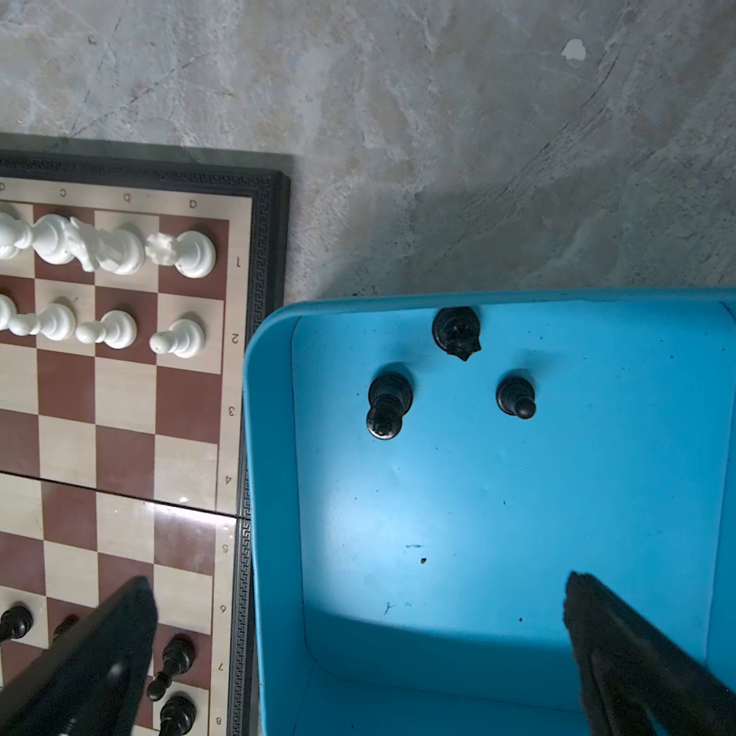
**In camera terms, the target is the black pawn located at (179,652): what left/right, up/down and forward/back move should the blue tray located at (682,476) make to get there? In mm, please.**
Left: 223mm; down: 89mm; forward: 30mm.

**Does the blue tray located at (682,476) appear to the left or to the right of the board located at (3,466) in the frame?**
Right.

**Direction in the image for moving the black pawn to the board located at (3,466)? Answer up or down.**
Up.

